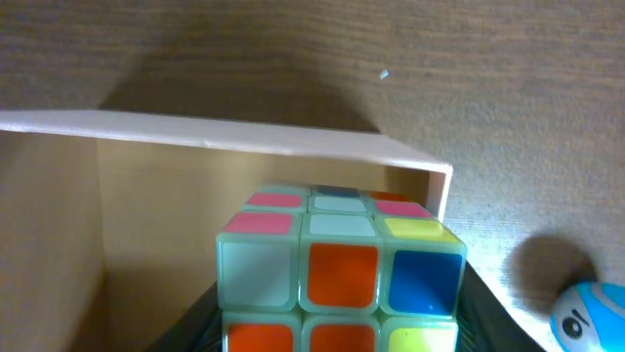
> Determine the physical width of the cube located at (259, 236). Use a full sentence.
The real width of the cube located at (259, 236) is roughly 1.9 cm.
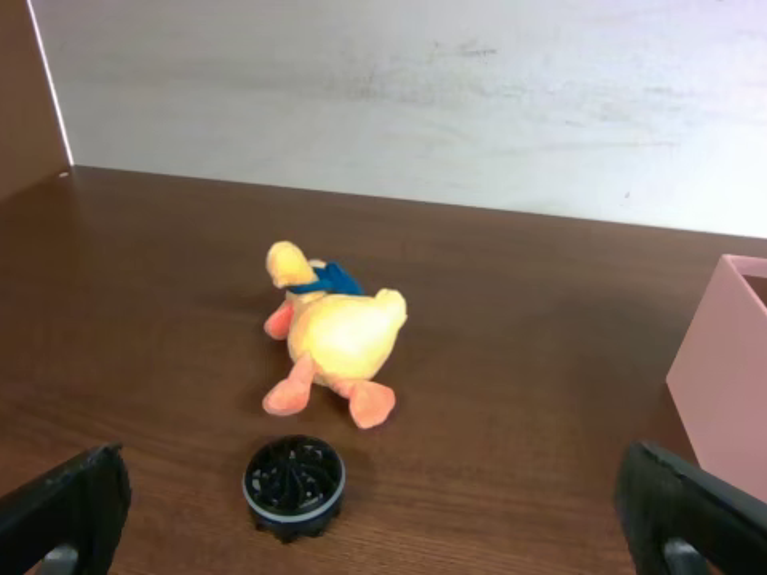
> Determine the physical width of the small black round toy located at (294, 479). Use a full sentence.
The real width of the small black round toy located at (294, 479) is roughly 4.9 cm.
